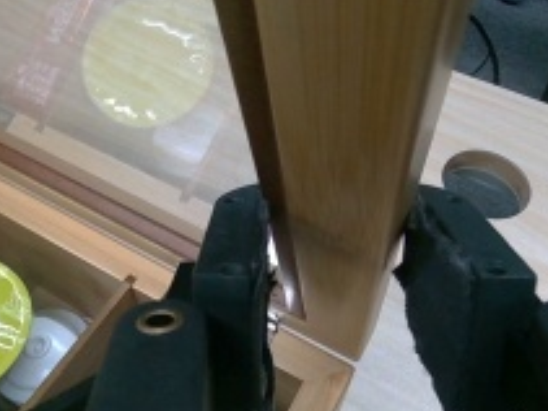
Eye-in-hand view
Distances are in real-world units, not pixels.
1. Tell me how far it is between the spot at 89,146 and the spot at 486,342.
That's roughly 0.164m.
2. The spot at 416,152 is how far from the camera?
0.074m.
3. Estimate depth: the spot at 89,146.
I'd say 0.203m.
4. How much more distant than the spot at 486,342 is the spot at 68,131?
It's 0.131m farther away.
5. What's the 3D distance the spot at 3,180 to the spot at 227,209?
Best guess: 0.157m.
